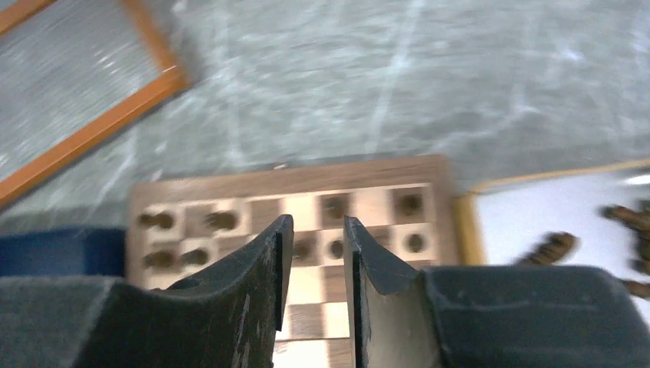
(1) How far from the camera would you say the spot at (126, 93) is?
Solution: Approximately 347 millimeters.
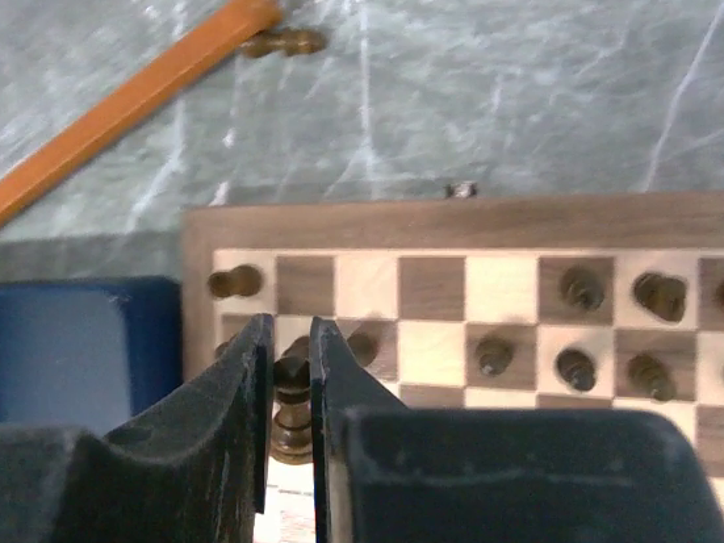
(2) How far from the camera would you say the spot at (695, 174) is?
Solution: Approximately 260 millimeters.
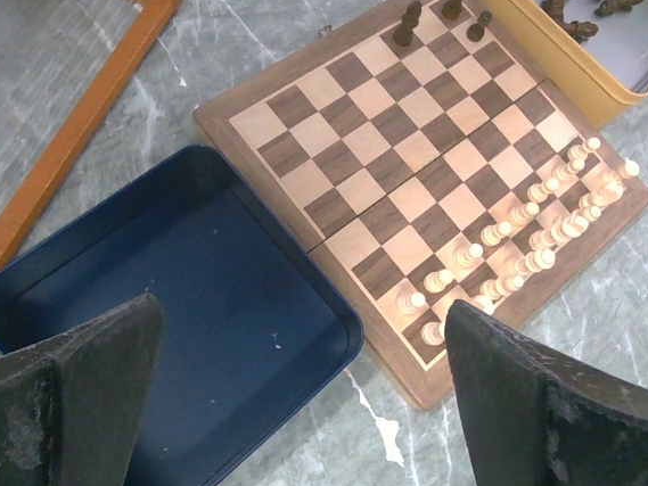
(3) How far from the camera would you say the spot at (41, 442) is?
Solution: Approximately 85 millimeters.
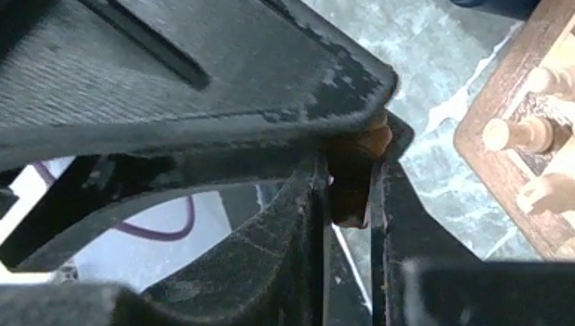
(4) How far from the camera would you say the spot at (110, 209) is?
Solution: Approximately 195 millimeters.
